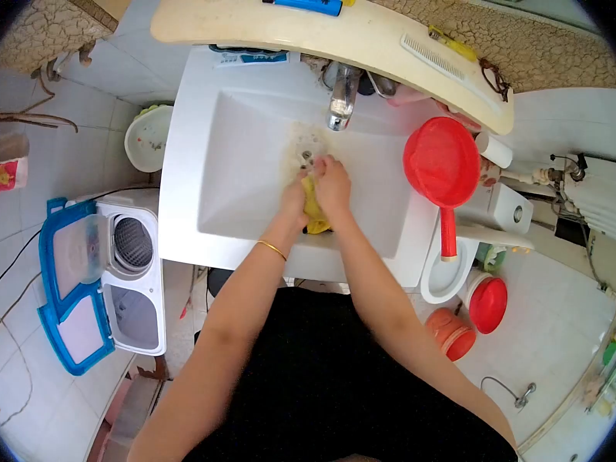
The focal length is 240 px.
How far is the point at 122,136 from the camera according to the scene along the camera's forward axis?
24.55 inches

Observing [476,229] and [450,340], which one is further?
[450,340]

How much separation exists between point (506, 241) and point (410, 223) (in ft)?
3.486

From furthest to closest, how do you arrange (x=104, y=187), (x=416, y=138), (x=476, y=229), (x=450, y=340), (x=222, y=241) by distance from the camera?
(x=450, y=340)
(x=476, y=229)
(x=104, y=187)
(x=222, y=241)
(x=416, y=138)

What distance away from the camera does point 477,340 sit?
1.239 meters

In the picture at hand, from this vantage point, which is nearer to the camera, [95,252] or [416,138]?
[416,138]

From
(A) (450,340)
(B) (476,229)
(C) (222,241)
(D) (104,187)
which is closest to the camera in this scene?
(C) (222,241)

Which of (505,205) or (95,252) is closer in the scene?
(95,252)

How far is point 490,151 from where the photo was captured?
0.480 metres

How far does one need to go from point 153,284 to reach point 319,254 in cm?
51.6

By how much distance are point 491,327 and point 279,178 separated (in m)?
1.690

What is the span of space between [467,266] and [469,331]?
1.934ft

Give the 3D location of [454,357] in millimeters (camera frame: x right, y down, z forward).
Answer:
(1073, 908, 1302)

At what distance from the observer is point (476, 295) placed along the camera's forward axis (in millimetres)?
1235

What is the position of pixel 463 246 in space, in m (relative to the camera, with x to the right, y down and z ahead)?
(0.817, 0.076, 1.050)

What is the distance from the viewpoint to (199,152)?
38.5 centimetres

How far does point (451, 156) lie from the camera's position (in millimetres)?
358

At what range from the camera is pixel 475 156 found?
365 millimetres

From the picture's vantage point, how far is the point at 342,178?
42.3cm

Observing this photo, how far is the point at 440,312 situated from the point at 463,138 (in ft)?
5.278

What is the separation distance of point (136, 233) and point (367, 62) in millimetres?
936

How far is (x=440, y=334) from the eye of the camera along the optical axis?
138.3cm

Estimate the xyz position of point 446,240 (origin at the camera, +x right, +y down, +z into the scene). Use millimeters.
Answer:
(276, 16, 413)
